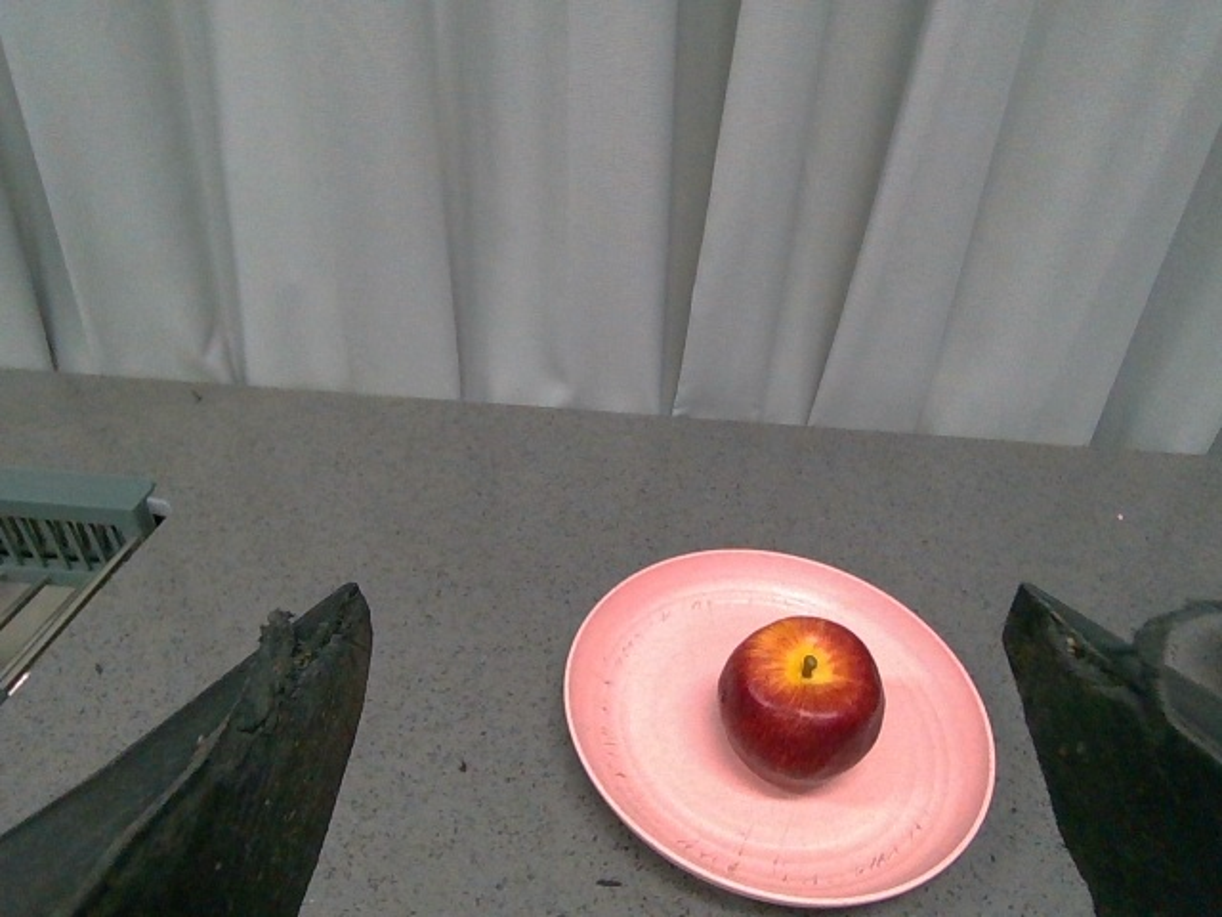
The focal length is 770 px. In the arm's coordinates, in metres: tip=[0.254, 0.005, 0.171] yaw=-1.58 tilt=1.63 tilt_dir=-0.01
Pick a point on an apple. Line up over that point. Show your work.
Apple: pixel (802, 700)
Where the gripper would land: below the image
Error right in the image ≈ 0.085 m
Error up in the image ≈ 0.186 m
Image right, in the arm's axes = (cos(yaw), sin(yaw)) = (cos(-1.58), sin(-1.58)) = (-0.009, -1.000)
Image up, in the arm's axes = (-sin(yaw), cos(yaw)) = (1.000, -0.009)
Move = error right × image right + error up × image up = 0.085 × (-0.009, -1.000) + 0.186 × (1.000, -0.009) = (0.185, -0.087) m
Goal = tip + move = (0.254, 0.005) + (0.185, -0.087) = (0.439, -0.082) m
Distance to move = √(0.185² + (-0.087)²) = 0.204 m
Lined up already (within 0.02 m)? 0.204 ≥ 0.02, so no
